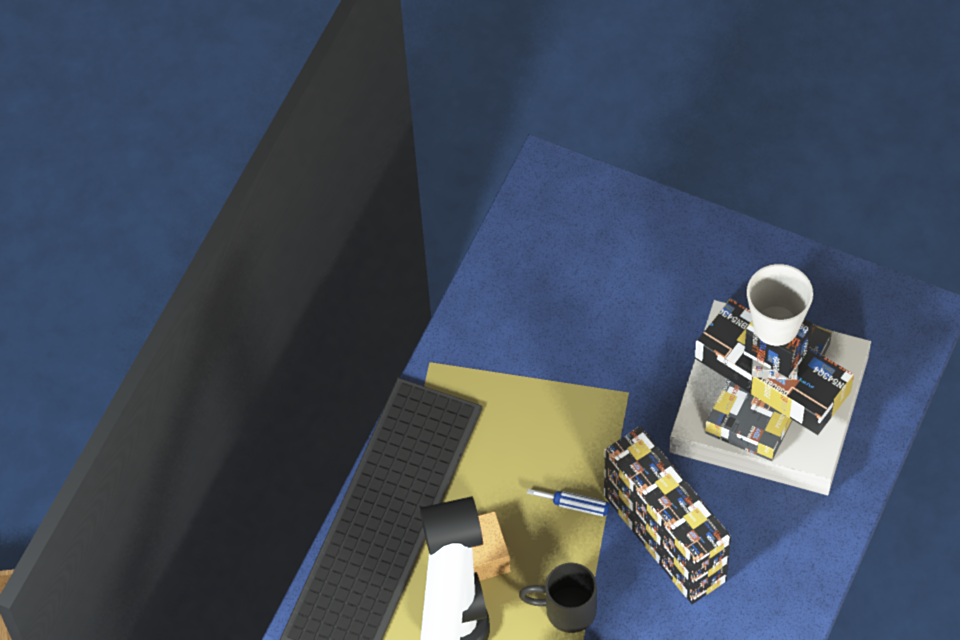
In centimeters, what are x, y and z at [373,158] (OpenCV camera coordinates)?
(-16.0, -24.3, 456.0)

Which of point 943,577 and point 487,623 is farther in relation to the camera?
point 943,577

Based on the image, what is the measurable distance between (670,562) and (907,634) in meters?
0.990

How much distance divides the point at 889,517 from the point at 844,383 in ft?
3.275

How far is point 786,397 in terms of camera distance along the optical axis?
13.613ft

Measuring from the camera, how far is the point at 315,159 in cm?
429.1

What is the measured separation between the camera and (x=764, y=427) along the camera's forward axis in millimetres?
4188

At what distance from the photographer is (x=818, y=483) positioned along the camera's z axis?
13.823 feet

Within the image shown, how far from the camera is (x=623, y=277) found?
14.479 ft

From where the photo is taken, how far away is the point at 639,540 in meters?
4.214

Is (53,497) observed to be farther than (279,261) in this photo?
Yes

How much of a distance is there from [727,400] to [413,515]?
465mm

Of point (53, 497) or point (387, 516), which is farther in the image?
point (53, 497)

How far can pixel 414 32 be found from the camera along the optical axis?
220.46 inches

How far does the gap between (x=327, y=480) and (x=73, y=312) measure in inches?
25.37

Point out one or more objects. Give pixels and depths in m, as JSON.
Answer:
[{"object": "keyboard", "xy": [383, 516], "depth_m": 4.227}, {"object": "box", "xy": [784, 395], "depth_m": 4.150}]

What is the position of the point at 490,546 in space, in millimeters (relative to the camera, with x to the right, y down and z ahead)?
(14, 311, 4157)

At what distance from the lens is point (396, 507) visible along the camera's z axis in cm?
423.0
